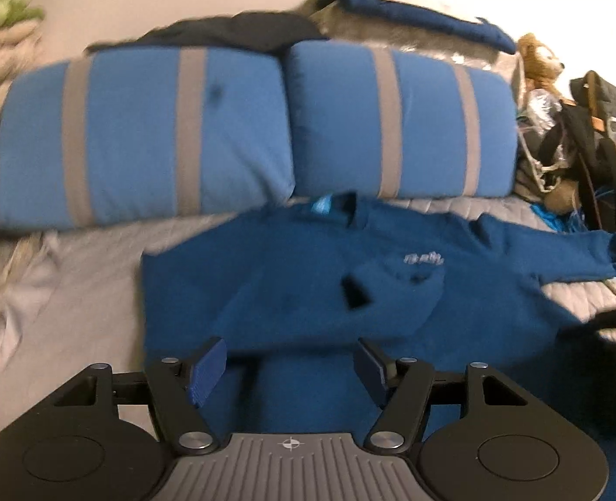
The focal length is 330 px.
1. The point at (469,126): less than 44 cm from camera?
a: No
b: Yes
a
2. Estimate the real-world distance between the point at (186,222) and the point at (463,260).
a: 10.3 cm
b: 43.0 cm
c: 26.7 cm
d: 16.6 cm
b
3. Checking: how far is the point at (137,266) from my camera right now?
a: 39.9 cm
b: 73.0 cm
a
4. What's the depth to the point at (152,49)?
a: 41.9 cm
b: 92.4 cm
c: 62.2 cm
a
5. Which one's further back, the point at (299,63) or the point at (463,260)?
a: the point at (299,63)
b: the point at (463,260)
a
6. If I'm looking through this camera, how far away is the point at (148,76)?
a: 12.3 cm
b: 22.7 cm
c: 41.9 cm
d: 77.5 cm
c
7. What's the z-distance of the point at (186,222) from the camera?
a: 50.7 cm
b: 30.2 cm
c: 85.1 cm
a
